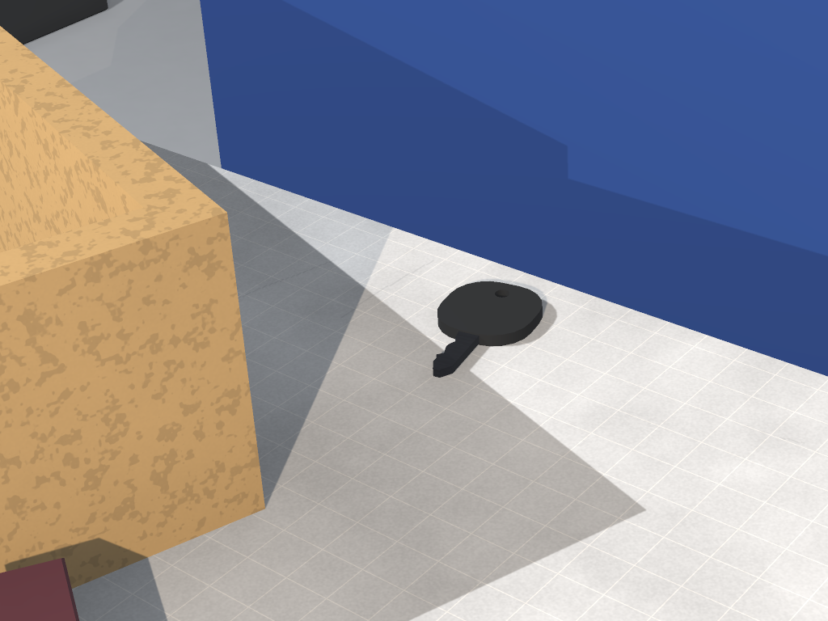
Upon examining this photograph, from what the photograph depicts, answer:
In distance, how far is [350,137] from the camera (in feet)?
3.262

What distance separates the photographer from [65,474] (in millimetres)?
344

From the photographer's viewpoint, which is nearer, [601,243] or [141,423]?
[141,423]

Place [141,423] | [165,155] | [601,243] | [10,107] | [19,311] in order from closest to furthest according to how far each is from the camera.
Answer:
1. [19,311]
2. [141,423]
3. [10,107]
4. [165,155]
5. [601,243]

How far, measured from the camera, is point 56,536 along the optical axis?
0.350 m

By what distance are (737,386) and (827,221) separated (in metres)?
0.416

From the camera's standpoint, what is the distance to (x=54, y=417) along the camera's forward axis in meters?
0.337

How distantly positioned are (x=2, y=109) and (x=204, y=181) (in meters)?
0.116

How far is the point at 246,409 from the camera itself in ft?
1.190

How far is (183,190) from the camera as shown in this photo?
34.8cm

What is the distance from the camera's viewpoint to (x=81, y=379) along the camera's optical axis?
1.105 feet

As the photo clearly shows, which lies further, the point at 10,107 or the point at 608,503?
the point at 10,107

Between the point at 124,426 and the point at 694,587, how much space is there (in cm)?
12.2

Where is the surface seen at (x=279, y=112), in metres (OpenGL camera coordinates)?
(-0.082, 0.120, -1.026)

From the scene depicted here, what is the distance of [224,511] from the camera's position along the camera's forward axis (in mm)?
371

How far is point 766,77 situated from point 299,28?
306mm

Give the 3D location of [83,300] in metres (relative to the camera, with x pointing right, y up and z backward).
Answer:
(-0.065, 0.002, -0.329)
